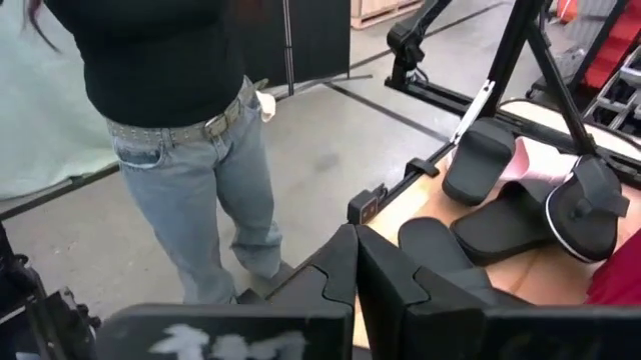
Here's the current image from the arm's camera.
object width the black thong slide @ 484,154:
8.7 centimeters
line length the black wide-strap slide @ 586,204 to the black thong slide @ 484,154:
18.1 centimeters
